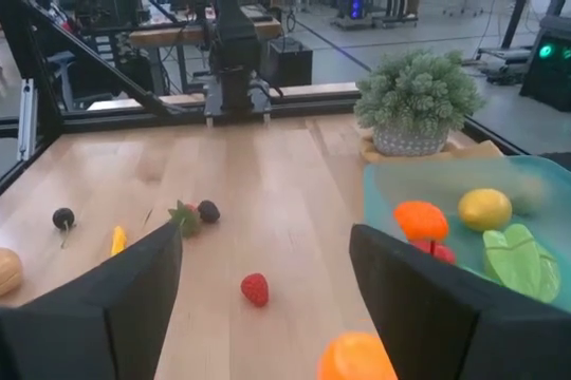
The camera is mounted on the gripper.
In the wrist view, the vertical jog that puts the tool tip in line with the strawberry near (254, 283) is 13 centimetres down.
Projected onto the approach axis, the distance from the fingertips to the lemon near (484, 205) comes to 21 centimetres.
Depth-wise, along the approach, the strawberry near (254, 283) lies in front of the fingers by 15 centimetres.
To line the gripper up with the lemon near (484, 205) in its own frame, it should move 23 centimetres to the right and 8 centimetres down.
